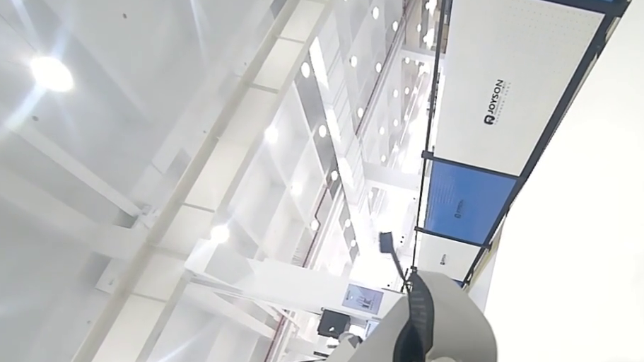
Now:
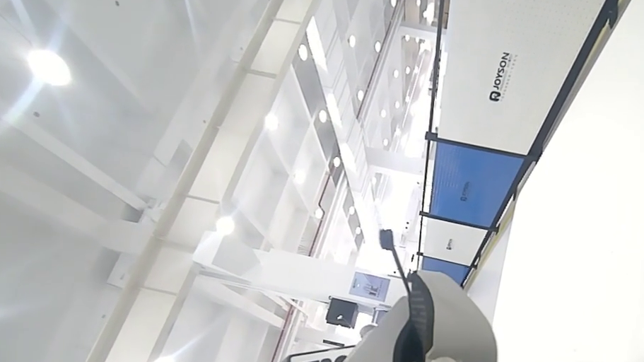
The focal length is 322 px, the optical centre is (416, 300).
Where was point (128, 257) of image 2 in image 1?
[118, 263]
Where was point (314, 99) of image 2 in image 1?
[315, 114]
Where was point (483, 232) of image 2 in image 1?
[476, 248]
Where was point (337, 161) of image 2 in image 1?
[335, 175]
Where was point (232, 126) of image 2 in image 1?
[231, 137]
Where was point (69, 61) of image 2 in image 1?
[72, 68]
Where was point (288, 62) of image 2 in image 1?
[290, 78]
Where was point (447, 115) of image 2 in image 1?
[444, 135]
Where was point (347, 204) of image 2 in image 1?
[343, 217]
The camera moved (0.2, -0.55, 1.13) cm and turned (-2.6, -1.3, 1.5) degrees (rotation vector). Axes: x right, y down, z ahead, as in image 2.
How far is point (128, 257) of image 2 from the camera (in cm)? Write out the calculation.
Same point in image 1: (118, 263)
Lens distortion: too large to triangulate
Depth ≈ 470.3 cm
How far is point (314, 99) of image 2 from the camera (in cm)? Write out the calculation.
Same point in image 1: (315, 114)
Lens distortion: small
Without the rotation = (315, 114) rotated by (2.6, 1.3, -1.5) degrees = (315, 98)
Parallax in x = 315 - 314 = 1 px, too small to triangulate
Depth ≈ 693.5 cm
